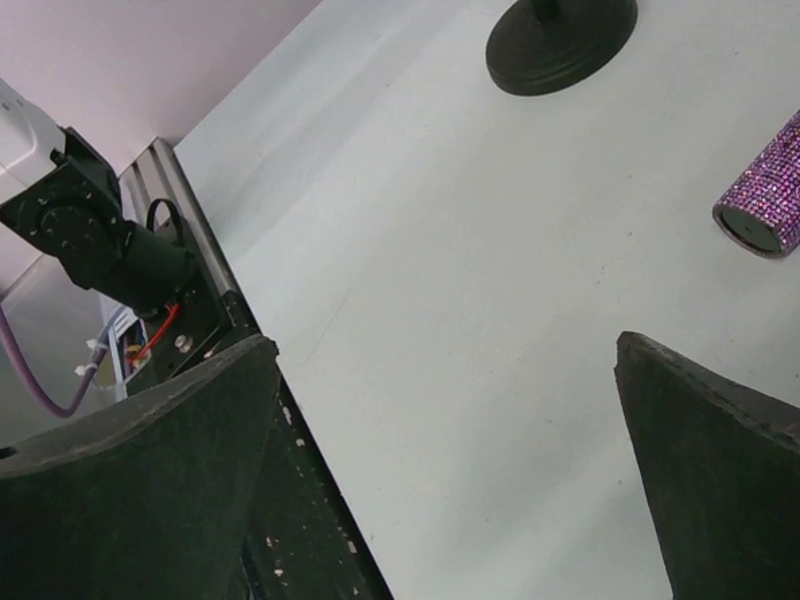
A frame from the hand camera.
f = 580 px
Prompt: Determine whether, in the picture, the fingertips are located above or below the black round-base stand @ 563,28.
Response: Below

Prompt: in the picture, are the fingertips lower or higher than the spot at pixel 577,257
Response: Lower

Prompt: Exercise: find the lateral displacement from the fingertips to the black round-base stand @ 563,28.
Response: Right: 8 centimetres

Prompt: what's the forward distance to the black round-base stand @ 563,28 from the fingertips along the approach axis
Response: 30 centimetres

